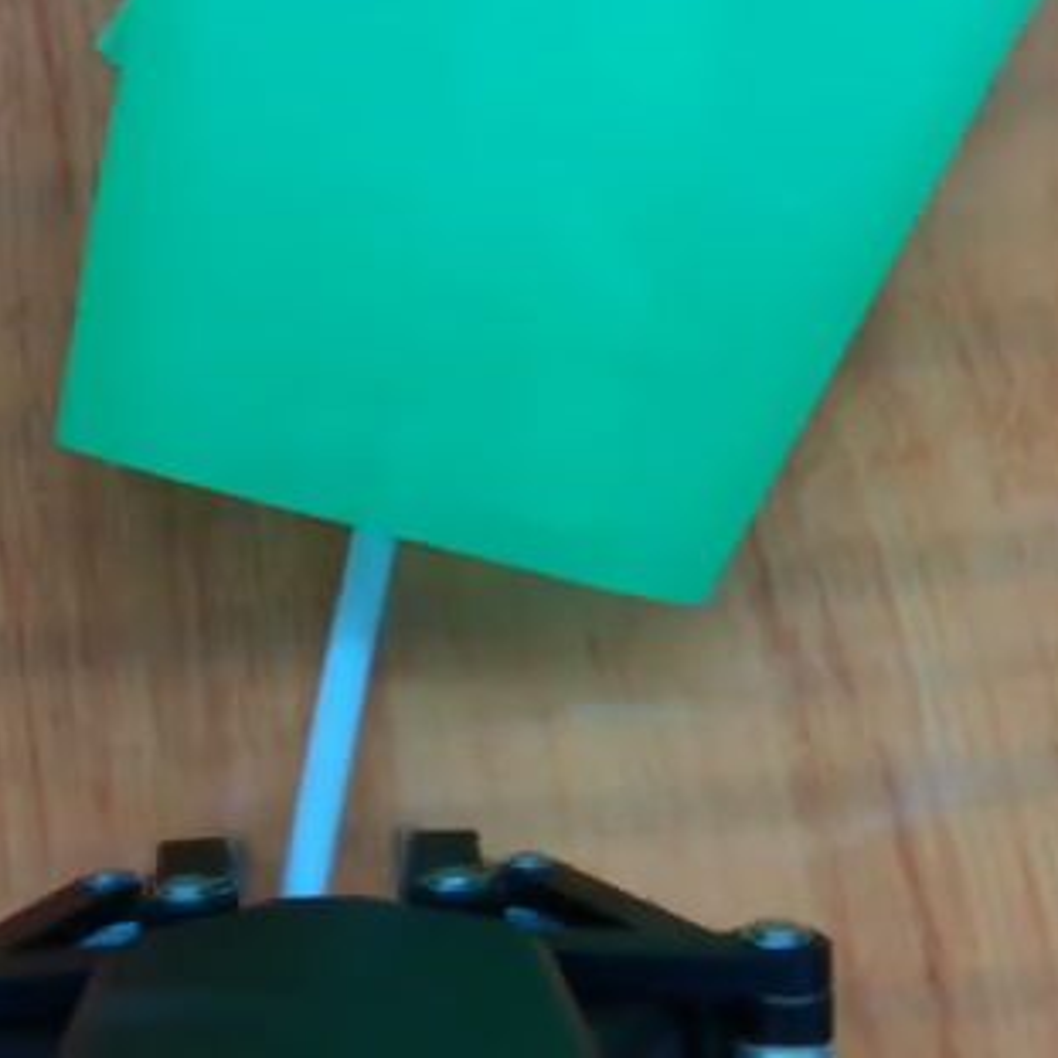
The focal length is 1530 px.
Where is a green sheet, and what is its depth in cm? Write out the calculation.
Position in the image: (559, 83)
Edge pixels: (120, 30), (910, 224)
Size in pixels = √((910 − 120)² + (224 − 30)²) = 813 px
Physical size ≈ 13.3 cm
Depth = focal length × physical size ÷ size in pixels = 1530 × 13.3 ÷ 813 = 25.0 cm
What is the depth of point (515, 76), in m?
0.248
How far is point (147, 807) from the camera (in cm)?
27.9
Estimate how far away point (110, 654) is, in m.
0.277
